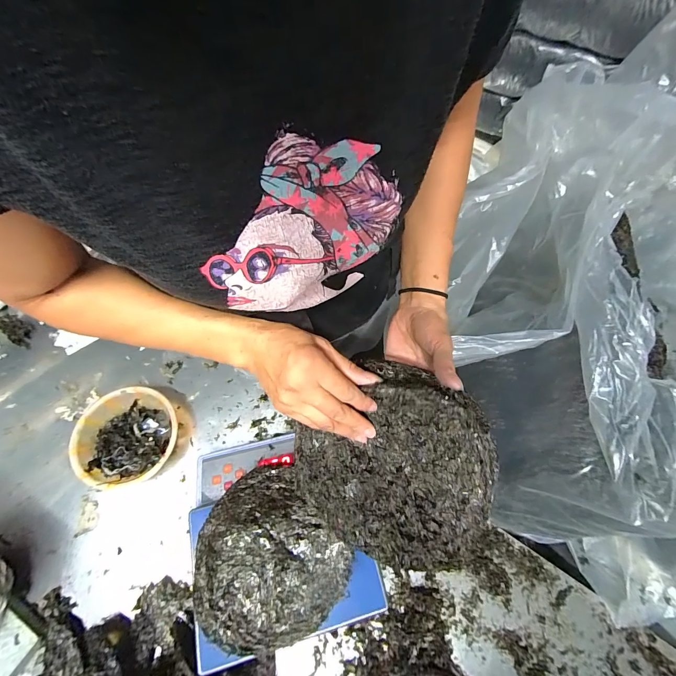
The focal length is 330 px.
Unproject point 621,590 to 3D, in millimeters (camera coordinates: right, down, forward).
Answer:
(527, 470, 611)

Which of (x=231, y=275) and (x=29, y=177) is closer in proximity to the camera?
(x=29, y=177)

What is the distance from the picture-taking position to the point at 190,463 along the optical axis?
66.4 cm

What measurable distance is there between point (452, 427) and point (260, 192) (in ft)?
0.82

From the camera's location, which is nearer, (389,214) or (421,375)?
(389,214)

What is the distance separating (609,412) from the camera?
45.5cm

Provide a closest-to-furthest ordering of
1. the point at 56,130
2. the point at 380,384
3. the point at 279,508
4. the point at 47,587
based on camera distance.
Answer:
the point at 56,130
the point at 380,384
the point at 279,508
the point at 47,587

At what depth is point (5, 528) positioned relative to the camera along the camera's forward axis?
60.5 cm

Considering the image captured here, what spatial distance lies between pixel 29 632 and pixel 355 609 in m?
0.52

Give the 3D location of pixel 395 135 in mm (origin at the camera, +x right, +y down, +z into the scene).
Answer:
(37, -130, 211)

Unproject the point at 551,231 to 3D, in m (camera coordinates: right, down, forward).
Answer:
(0.433, -0.217, 0.666)

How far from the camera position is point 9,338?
74.2 cm

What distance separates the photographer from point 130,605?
56.2 centimetres

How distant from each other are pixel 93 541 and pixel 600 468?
0.85 m

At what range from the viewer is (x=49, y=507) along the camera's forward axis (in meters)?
0.61

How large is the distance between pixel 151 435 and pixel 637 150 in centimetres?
126.3

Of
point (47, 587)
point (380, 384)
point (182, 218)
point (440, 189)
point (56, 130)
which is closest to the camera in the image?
point (56, 130)

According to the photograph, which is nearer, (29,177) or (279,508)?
(29,177)

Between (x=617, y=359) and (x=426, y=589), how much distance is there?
1.646 feet

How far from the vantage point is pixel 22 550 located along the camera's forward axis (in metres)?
0.60

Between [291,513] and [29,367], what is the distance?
69.6 cm

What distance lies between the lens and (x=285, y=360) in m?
0.30

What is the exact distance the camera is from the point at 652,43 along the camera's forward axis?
1.02 metres
